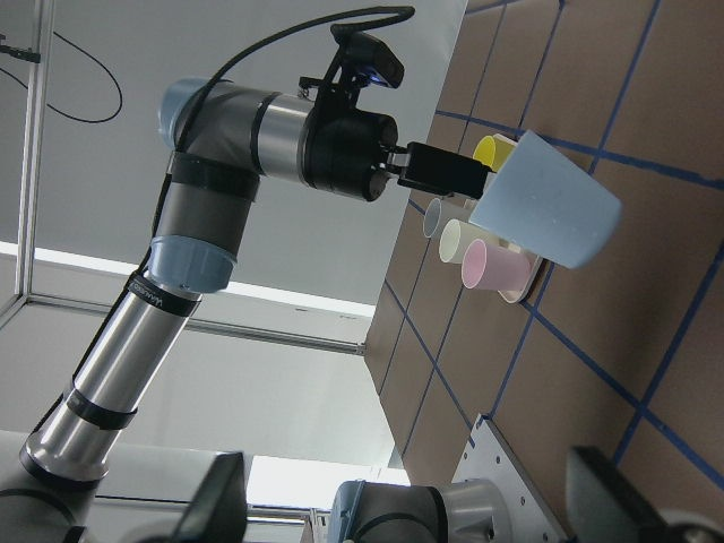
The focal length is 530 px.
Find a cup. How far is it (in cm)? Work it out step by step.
Pixel: (491, 266)
Edges: (463, 262), (530, 269)
Size in the image = √((530 - 463)² + (269 - 262)²) = 67 px
True size ≈ 10.0 cm
Depth = focal length · true size / size in the image = 530 · 10.0 / 67 = 79.1 cm
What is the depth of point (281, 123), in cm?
41.8
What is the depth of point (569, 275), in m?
0.706
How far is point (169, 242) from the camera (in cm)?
45.8
